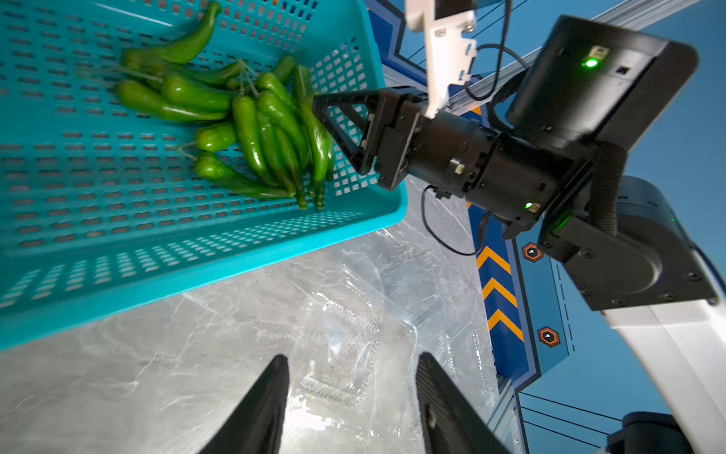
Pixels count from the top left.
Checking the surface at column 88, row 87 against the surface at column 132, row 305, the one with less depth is the surface at column 132, row 305.
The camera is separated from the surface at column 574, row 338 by 592 mm.
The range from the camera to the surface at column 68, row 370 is 176 mm.
